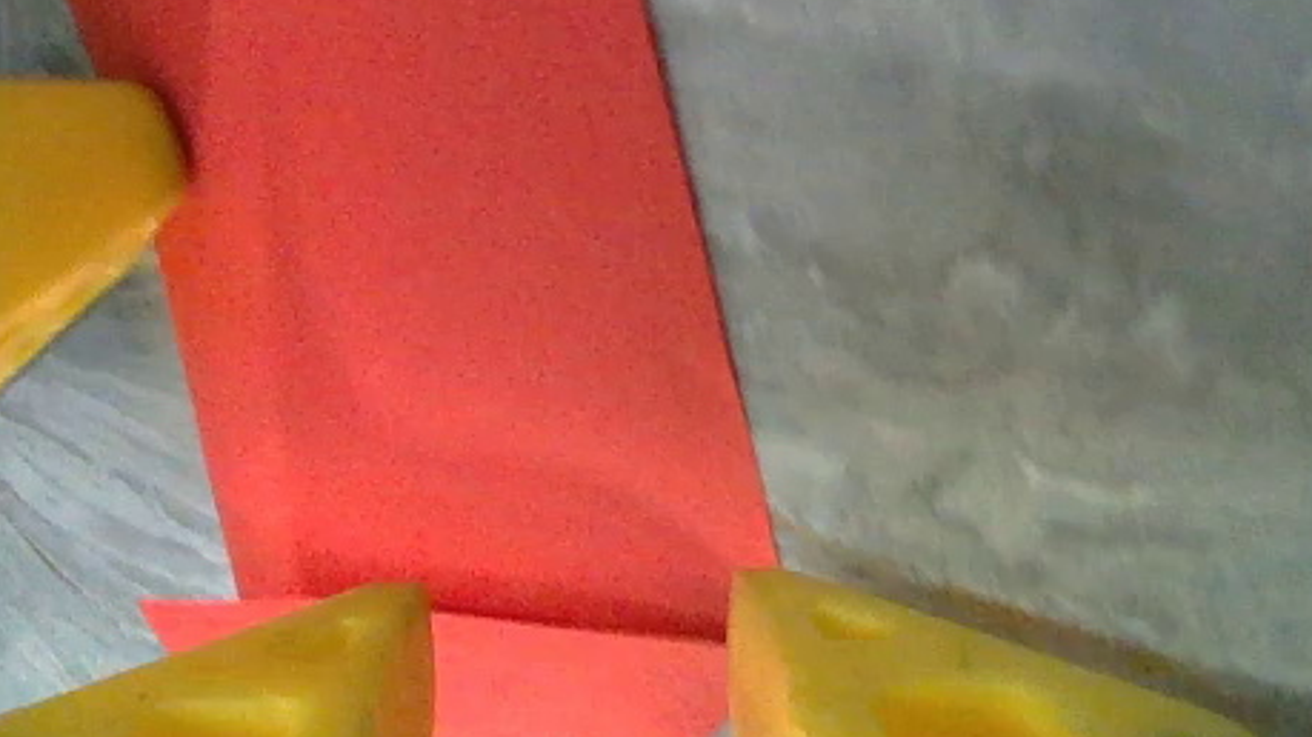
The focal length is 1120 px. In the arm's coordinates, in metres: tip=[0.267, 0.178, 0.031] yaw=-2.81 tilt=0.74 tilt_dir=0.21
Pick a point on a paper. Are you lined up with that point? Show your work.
Paper: at (424, 92)
Spot straight below the gripper: (708, 527)
Gap right in the picture ~ -0.033 m
Gap up in the picture ~ 0.038 m
Picture right, in the arm's axes = (cos(yaw), sin(yaw)) = (cos(-2.81), sin(-2.81)) = (-0.946, -0.326)
Picture up, in the arm's axes = (-sin(yaw), cos(yaw)) = (0.326, -0.946)
Move = gap right * picture right + gap up * picture up = -0.033 * (-0.946, -0.326) + 0.038 * (0.326, -0.946) = (0.044, -0.025) m
Goal = tip + move = (0.267, 0.178) + (0.044, -0.025) = (0.311, 0.153) m
Distance to move = sqrt(0.044**2 + (-0.025)**2) = 0.051 m
Lined up (within 0.02 m)? 0.051 >= 0.02, so no
